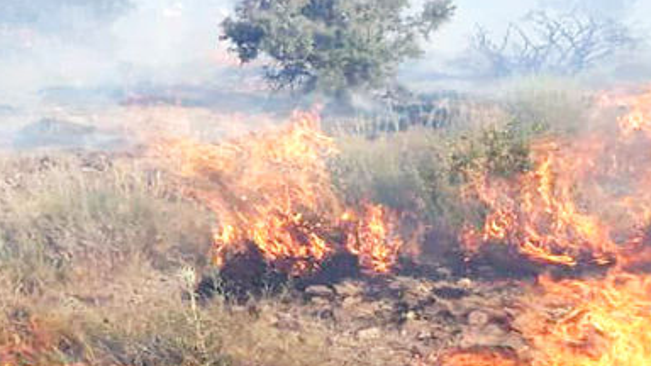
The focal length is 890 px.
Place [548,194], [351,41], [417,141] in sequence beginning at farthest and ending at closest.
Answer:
[351,41] → [417,141] → [548,194]

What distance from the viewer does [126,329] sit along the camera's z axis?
238 inches

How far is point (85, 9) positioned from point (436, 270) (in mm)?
24537

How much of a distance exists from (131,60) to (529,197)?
942 inches

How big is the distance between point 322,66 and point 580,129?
672 centimetres

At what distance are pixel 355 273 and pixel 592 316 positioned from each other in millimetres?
2046

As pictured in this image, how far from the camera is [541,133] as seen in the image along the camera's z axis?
9774 millimetres

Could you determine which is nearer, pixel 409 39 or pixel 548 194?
pixel 548 194

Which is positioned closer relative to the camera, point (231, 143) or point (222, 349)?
point (222, 349)

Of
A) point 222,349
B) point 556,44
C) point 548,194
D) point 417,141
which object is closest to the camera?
point 222,349

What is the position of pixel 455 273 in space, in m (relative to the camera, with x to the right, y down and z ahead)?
(1.12, 0.78, 7.66)

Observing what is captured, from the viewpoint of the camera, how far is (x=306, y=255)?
7925 millimetres

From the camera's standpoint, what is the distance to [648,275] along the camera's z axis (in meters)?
7.41

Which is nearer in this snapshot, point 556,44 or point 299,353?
point 299,353

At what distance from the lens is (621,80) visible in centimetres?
2179

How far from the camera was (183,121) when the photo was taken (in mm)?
17877

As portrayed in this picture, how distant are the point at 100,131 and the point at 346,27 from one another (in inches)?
202

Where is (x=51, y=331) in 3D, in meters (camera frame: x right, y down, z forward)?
(-1.85, 1.00, 6.12)

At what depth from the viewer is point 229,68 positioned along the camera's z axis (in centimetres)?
2630

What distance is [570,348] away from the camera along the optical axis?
612 cm

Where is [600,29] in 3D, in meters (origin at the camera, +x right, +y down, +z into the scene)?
(8.34, -4.64, 26.63)

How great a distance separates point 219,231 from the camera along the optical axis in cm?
817

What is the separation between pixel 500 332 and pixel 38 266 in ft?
12.5
